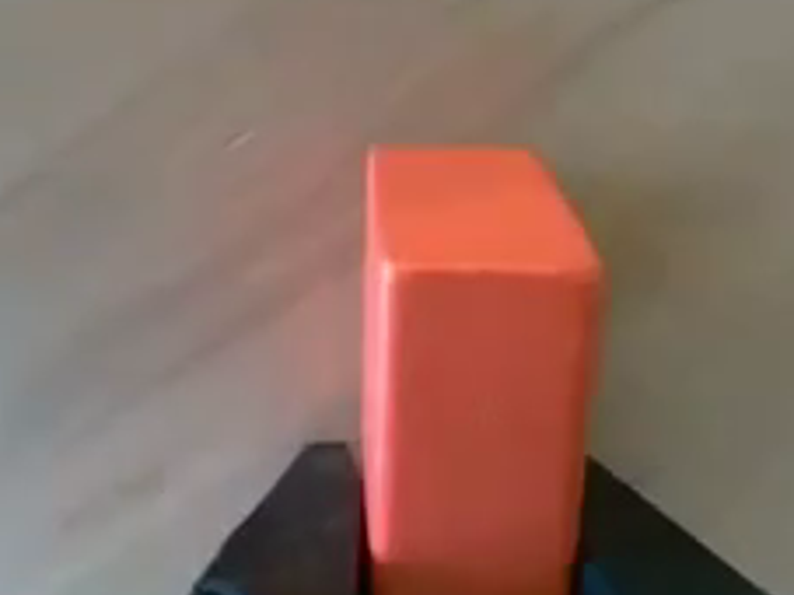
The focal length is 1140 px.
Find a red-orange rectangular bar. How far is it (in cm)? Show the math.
Position in the image: (470, 425)
Edges: (365, 535), (578, 540)
Size in pixels = sqrt((578 - 365)^2 + (540 - 535)^2) = 213 px
True size: about 1.5 cm
Distance from the camera = focal length * true size / size in pixels = 1140 * 1.5 / 213 = 8.0 cm
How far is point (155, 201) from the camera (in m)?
0.102
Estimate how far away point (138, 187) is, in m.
0.102
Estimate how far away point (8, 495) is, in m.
0.113
